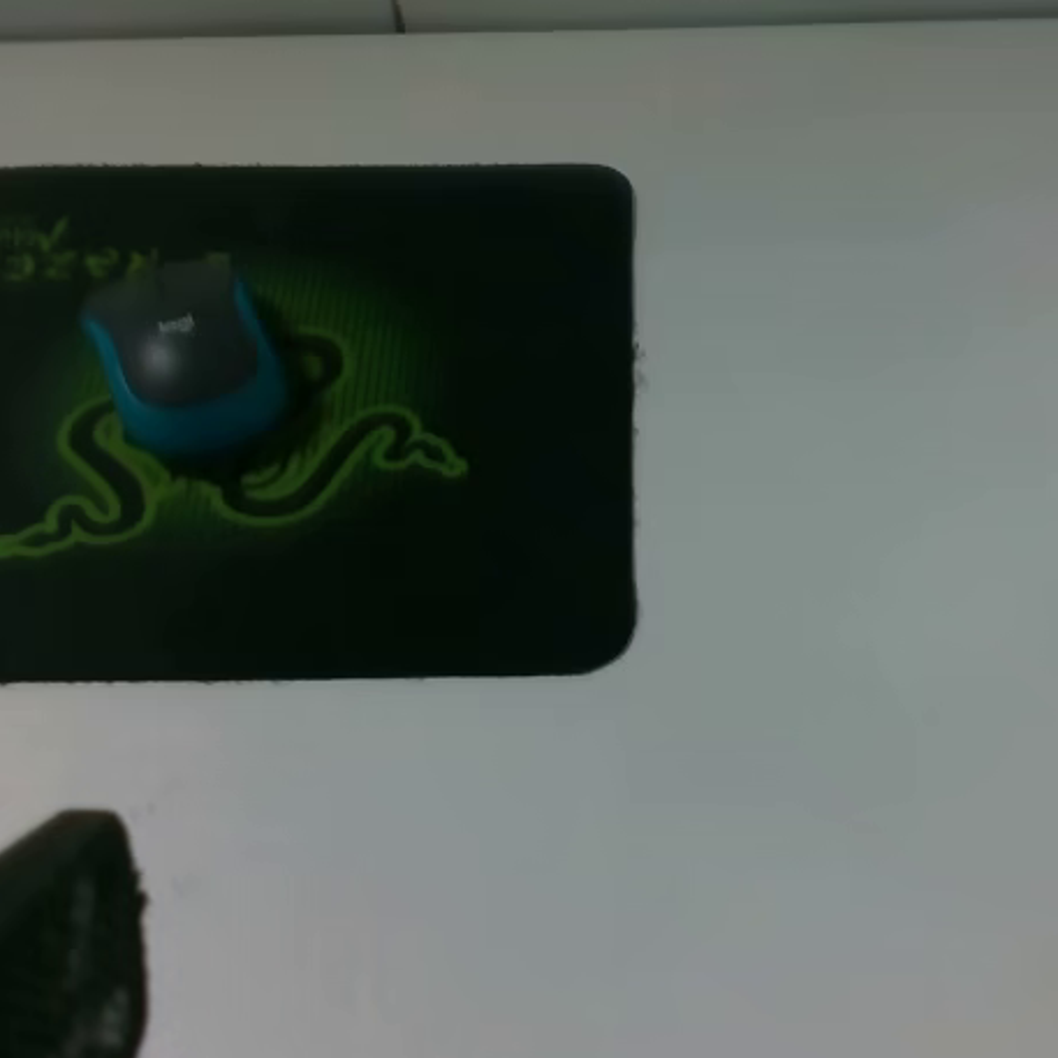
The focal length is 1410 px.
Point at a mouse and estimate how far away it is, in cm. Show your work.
Position in the image: (184, 359)
Edge pixels: (147, 269), (228, 451)
Apparent size = √((228 - 147)² + (451 - 269)²) = 199 px
Actual size ≈ 6.4 cm
Depth = focal length × actual size / apparent size = 1410 × 6.4 / 199 = 45.3 cm
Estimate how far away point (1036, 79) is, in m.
0.611
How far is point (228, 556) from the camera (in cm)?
45.4
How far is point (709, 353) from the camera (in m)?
0.511
